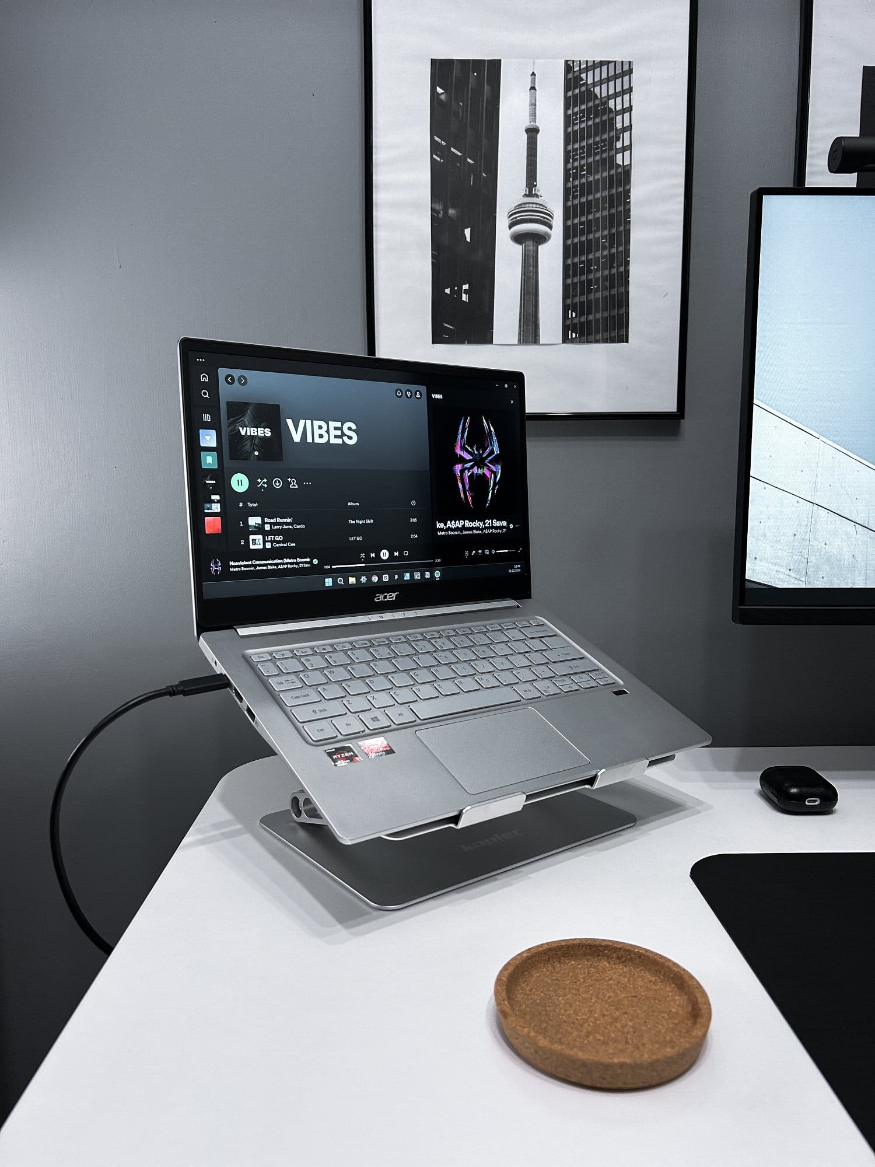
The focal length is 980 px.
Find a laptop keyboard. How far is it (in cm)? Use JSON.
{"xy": [423, 675], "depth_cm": 66.0}
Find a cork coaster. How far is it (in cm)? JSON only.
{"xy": [602, 1012], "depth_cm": 46.4}
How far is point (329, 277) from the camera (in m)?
0.91
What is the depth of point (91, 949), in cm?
93.1
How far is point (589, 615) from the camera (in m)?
0.97
